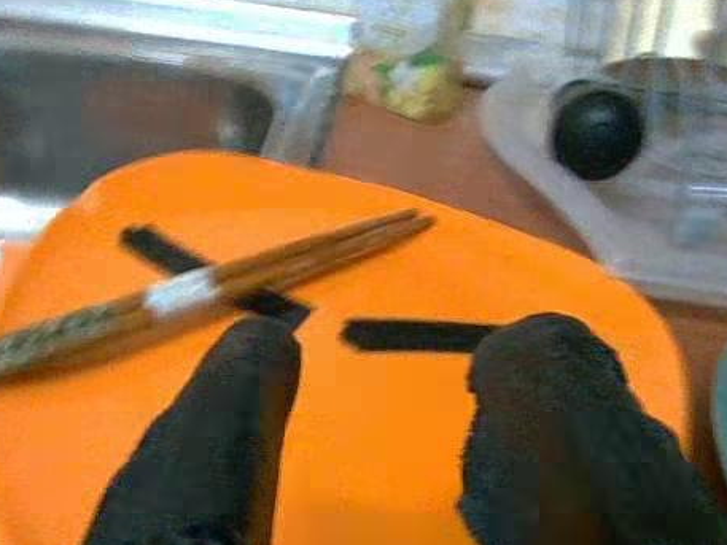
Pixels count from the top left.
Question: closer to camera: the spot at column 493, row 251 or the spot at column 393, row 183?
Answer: the spot at column 493, row 251

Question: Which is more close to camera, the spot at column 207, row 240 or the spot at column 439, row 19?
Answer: the spot at column 207, row 240

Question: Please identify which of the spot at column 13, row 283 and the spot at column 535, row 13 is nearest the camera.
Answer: the spot at column 13, row 283

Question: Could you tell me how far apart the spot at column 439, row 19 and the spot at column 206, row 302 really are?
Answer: about 27.5 centimeters

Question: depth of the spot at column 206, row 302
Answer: about 21.9 centimeters

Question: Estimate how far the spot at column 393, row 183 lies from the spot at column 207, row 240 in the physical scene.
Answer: about 13.9 centimeters

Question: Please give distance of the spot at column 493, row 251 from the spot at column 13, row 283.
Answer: about 19.1 centimeters

